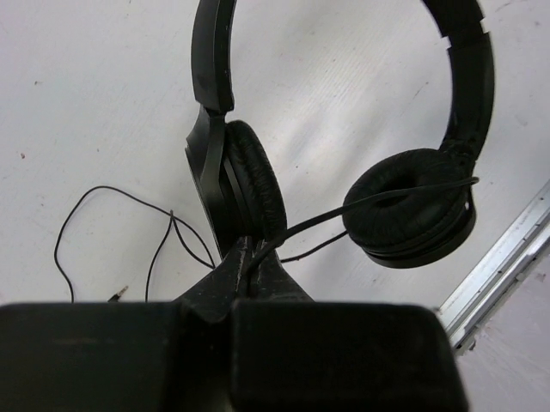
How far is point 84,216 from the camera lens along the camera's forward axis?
16.02 inches

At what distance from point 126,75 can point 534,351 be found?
534 mm

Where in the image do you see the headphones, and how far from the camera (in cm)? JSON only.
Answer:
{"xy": [404, 210], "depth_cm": 17.5}

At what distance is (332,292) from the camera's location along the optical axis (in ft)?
1.203

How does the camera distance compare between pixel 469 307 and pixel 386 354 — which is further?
pixel 469 307

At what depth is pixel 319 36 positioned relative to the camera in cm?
36.1

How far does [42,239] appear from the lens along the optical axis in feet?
1.365

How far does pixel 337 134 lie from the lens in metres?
0.361

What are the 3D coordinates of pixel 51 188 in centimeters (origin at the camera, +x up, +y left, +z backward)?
(2.6, 26.7, -41.2)

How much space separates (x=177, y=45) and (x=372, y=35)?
0.710ft

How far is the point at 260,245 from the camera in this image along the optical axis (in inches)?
5.26

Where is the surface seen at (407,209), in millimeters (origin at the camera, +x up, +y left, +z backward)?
(0, -72, -175)

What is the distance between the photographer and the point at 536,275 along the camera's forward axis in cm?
33.5

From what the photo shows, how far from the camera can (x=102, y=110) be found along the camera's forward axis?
40.0 centimetres

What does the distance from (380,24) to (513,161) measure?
19.6 centimetres

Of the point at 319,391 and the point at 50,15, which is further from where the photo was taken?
the point at 50,15

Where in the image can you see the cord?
(378, 199)

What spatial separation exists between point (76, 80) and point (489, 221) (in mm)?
492

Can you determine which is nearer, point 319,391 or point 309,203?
point 319,391
